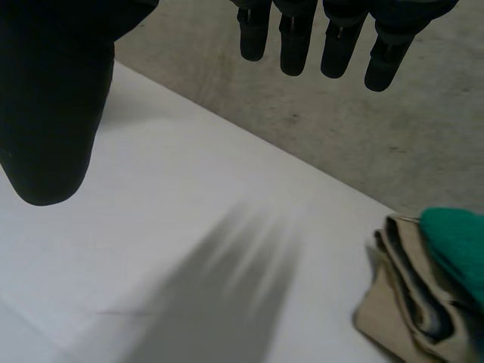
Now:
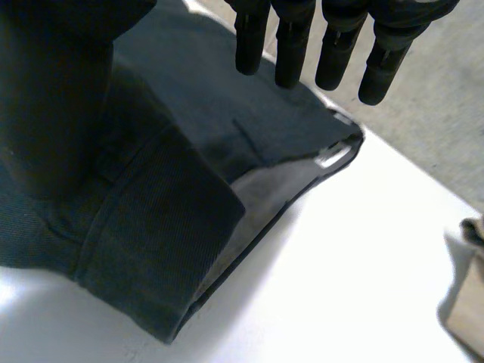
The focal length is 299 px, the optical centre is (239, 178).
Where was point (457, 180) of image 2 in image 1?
[382, 192]
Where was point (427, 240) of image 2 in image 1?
[349, 254]
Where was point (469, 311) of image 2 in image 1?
[371, 310]
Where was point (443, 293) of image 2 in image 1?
[359, 298]
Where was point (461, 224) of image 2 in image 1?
[374, 234]
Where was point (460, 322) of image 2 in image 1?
[366, 321]
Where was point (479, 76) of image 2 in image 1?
[376, 105]
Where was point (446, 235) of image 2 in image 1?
[368, 245]
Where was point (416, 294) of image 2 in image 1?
[333, 305]
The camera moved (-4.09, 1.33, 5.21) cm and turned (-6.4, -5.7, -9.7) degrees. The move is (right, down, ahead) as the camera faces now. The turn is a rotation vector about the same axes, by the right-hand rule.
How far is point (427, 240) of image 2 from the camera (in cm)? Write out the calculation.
Match in image 1: (349, 254)
Lens distortion: small
Without the rotation = (349, 254) rotated by (6.4, 5.7, 9.7) degrees = (369, 242)
Parallax in x = 369 - 427 = -58 px
Pixels from centre = 369 - 239 = 130 px
Depth = (focal length * move right - pixels from centre * move ahead) / parallax = (299 * (-4.09) - 130 * 5.21) / (-58) = (-1222.91 - 677.3) / (-58) = -1900.21 / (-58) = 32.8 cm
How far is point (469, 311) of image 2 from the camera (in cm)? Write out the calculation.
Match in image 1: (371, 310)
Lens distortion: small
Without the rotation = (371, 310) rotated by (6.4, 5.7, 9.7) degrees = (379, 299)
Parallax in x = 379 - 469 = -90 px
Pixels from centre = 379 - 239 = 140 px
Depth = (focal length * move right - pixels from centre * move ahead) / parallax = (299 * (-4.09) - 140 * 5.21) / (-90) = (-1222.91 - 729.4) / (-90) = -1952.31 / (-90) = 21.7 cm
